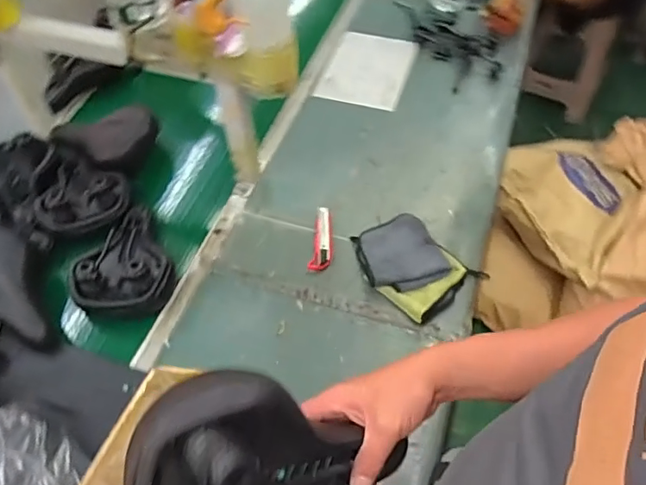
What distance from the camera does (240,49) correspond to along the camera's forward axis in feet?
2.788

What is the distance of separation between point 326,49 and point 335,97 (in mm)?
258

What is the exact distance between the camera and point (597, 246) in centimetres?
149.6

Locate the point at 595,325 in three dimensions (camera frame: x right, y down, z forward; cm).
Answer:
(24.5, 7.5, 47.0)

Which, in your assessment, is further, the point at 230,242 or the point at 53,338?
the point at 230,242

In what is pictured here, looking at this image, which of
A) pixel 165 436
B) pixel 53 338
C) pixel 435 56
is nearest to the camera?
pixel 165 436

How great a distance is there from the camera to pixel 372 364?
91.1 cm

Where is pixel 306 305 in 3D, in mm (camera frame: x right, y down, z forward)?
(-30, 116, 971)

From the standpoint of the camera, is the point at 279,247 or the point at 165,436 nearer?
the point at 165,436

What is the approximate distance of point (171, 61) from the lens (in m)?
0.910

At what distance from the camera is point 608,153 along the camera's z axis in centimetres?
153.1

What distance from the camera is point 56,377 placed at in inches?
36.52

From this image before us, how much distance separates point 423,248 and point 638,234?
851mm

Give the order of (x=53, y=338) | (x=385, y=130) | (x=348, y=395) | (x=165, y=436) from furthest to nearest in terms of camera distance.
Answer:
(x=385, y=130)
(x=53, y=338)
(x=348, y=395)
(x=165, y=436)

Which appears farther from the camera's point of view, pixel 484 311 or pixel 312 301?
pixel 484 311

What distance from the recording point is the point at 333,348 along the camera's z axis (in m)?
0.923

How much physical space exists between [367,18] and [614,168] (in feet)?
2.826

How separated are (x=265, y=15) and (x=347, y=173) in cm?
40.9

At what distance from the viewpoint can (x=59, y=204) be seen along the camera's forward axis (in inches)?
40.51

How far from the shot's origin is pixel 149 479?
381mm

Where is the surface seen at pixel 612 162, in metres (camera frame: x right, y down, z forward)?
(0.851, -0.234, 1.534)

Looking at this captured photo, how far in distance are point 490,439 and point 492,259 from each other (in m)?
1.282

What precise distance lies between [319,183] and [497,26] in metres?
0.774
